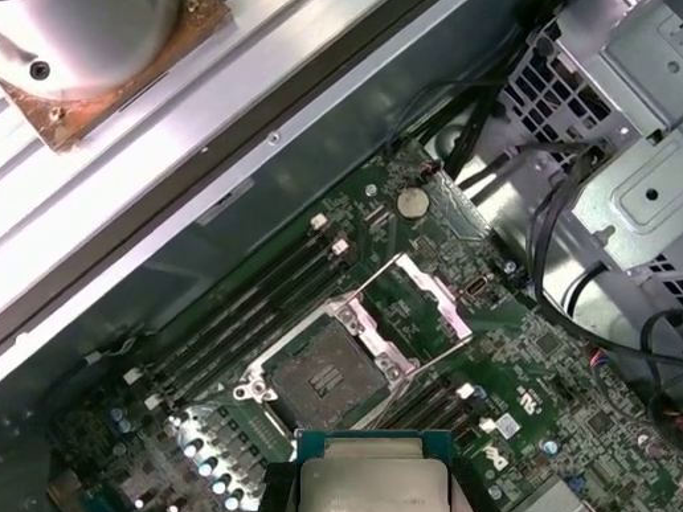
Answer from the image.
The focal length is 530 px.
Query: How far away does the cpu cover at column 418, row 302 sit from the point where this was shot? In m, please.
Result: 0.332 metres
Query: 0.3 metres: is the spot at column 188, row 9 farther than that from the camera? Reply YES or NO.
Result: YES
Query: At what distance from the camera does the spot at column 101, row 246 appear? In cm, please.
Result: 18.6 centimetres
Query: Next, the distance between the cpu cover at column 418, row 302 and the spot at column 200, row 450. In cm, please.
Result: 16.5 centimetres
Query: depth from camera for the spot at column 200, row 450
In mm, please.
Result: 321 millimetres
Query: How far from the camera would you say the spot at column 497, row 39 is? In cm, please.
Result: 32.1 centimetres
